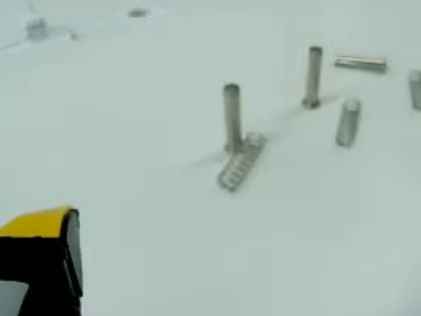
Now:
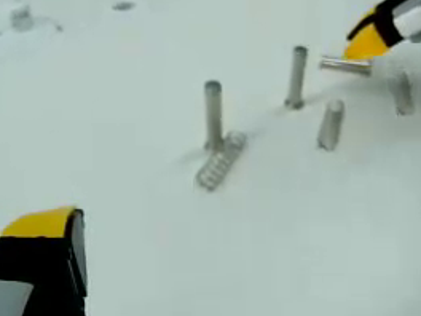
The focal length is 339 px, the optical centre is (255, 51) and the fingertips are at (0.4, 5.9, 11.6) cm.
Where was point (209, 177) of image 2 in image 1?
[230, 179]
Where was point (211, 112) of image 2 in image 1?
[230, 114]
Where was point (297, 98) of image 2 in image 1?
[314, 97]
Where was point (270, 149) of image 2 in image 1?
[288, 149]
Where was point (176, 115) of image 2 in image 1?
[194, 119]
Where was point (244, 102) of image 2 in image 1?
[262, 104]
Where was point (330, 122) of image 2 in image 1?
[347, 120]
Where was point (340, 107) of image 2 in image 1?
[356, 105]
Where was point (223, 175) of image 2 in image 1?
[243, 175]
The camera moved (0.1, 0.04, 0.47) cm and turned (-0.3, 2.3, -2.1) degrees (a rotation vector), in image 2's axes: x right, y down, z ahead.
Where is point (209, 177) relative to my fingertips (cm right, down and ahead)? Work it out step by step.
Match in image 1: (230, 179)
Lens distortion: small
Without the rotation = (230, 179) rotated by (0.3, -2.3, 2.1) degrees = (212, 176)
Shift in x = 212 - 209 = 3 px, too small to triangulate
Depth by eye ≈ 22.0 cm
Right of the camera ≈ -3.1 cm
Down from the camera ≈ 8.7 cm
Offset = (right, down, depth) - fingertips = (-3.1, 8.7, 22.0) - (0.4, 5.9, 11.6) = (-3.5, 2.8, 10.4) cm
Would the fingertips close on that exact spot? no
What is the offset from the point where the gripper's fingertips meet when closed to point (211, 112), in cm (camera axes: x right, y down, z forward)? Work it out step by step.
Match in image 1: (230, 114)
Lens distortion: small
Without the rotation = (230, 114) rotated by (0.3, -2.3, 2.1) degrees = (214, 111)
Shift in x = 214 - 211 = 3 px, too small to triangulate
Depth by eye ≈ 23.2 cm
Right of the camera = (x - centre x) · depth / focal length = (211 - 255) · 23.2 / 339 = -3.0 cm
Down from the camera = (y - centre y) · depth / focal length = (112 - 51) · 23.2 / 339 = 4.2 cm
Offset = (right, down, depth) - fingertips = (-3.0, 4.2, 23.2) - (0.4, 5.9, 11.6) = (-3.4, -1.7, 11.6) cm
Would the fingertips close on that exact spot? no
